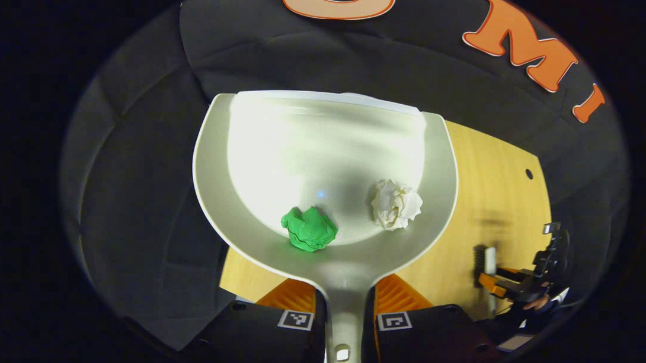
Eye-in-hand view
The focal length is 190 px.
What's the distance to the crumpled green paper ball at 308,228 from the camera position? 12.6 cm from the camera.
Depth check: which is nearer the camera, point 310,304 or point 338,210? Point 310,304 is the nearer one.
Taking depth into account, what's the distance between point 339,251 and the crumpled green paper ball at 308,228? My estimate is 2.9 cm.
